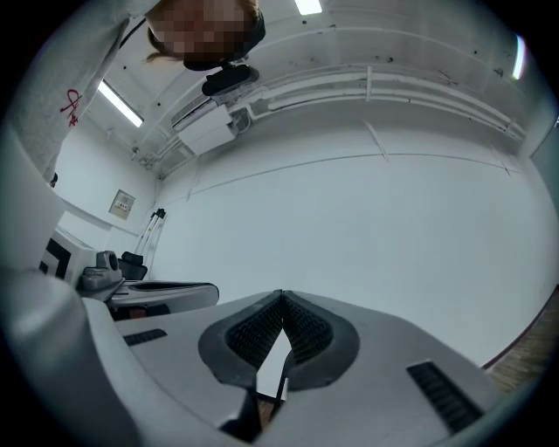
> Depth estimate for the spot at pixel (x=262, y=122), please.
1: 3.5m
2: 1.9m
2
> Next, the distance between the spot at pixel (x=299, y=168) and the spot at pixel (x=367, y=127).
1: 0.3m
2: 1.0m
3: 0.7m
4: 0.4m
2
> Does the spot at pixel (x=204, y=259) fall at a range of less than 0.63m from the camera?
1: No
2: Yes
1
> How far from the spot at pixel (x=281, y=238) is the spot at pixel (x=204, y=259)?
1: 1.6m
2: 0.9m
2
